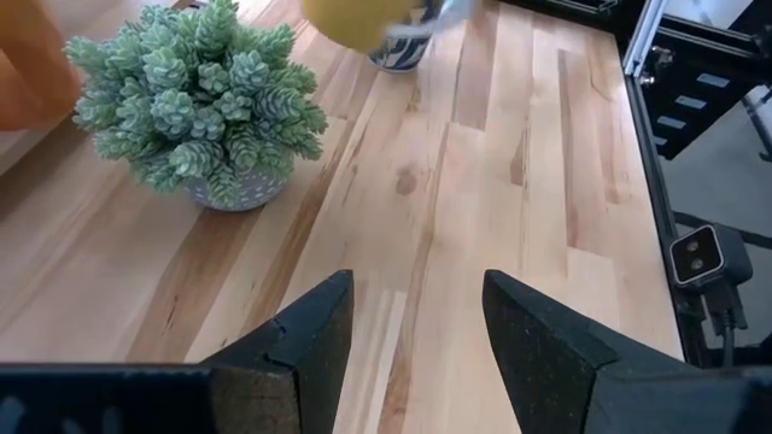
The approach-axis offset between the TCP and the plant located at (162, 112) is 11 centimeters.
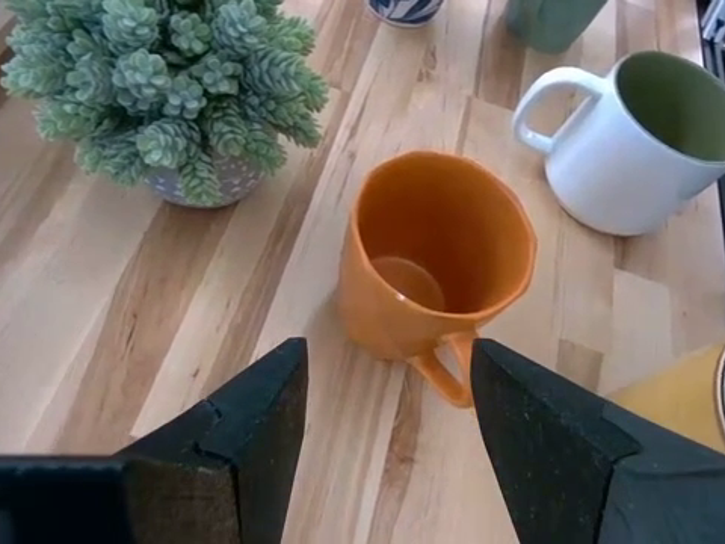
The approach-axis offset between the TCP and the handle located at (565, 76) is 24 centimeters.
